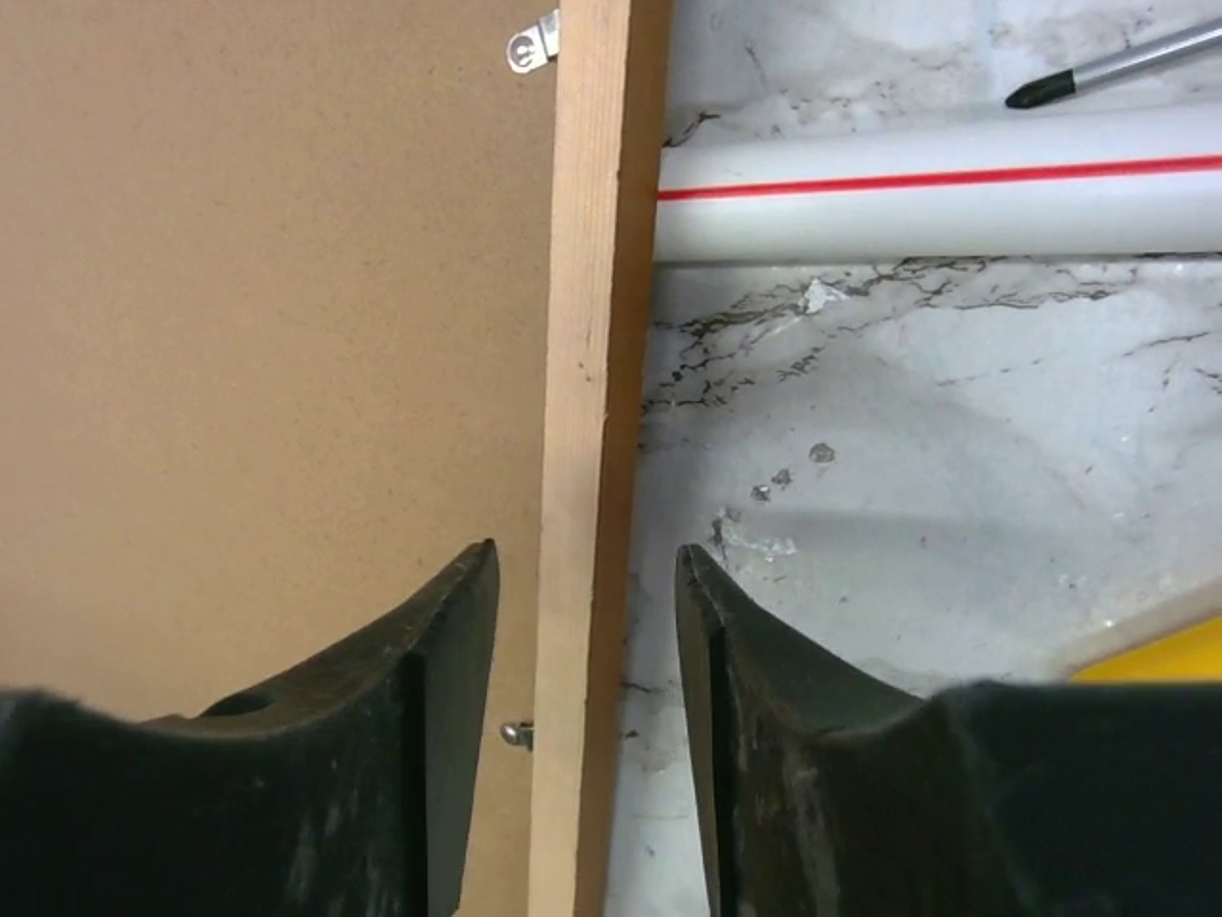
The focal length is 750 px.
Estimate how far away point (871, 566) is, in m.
0.183
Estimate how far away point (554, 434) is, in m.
0.160
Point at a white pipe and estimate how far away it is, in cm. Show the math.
Pixel: (1110, 182)
Edges: (936, 129), (940, 255)
Size in pixels = √((940 − 936)² + (255 − 129)²) = 126 px
Physical size ≈ 2.3 cm
Distance = focal length × physical size / size in pixels = 750 × 2.3 / 126 = 13.7 cm
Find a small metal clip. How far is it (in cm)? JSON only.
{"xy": [531, 48], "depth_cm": 15.6}
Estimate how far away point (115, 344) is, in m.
0.241
